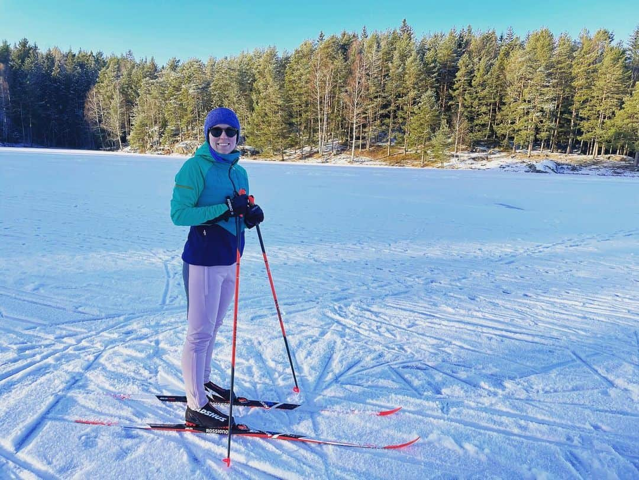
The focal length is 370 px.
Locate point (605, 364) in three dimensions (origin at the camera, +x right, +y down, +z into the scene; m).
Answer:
(2.57, 1.11, 3.30)

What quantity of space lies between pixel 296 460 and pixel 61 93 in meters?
75.3

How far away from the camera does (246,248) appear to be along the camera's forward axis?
6621 mm

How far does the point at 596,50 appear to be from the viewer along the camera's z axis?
42094mm

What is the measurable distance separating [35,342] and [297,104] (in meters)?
44.0

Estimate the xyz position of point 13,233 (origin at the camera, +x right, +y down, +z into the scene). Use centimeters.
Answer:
(-557, -12, 669)

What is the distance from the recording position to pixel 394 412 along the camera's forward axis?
263cm

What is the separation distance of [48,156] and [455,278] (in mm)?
31188

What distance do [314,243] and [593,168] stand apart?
3653 centimetres

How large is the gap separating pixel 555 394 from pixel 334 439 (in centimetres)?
181

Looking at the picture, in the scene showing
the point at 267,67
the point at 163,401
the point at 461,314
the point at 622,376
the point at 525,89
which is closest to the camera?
the point at 163,401

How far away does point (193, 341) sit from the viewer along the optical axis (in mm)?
2287

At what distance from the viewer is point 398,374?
3.08 metres

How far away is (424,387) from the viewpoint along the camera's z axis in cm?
292

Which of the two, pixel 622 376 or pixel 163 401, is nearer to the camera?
pixel 163 401

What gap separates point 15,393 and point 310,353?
2215 mm

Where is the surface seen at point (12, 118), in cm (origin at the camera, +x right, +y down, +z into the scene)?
(-4578, -1811, 5475)

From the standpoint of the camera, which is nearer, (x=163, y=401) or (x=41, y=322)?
(x=163, y=401)

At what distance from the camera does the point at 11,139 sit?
5441 cm

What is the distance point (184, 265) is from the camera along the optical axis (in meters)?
2.30

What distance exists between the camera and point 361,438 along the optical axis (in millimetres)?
2391

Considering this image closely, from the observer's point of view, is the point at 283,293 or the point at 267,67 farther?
the point at 267,67

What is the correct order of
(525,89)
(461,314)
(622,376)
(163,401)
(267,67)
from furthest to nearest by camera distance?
(267,67), (525,89), (461,314), (622,376), (163,401)
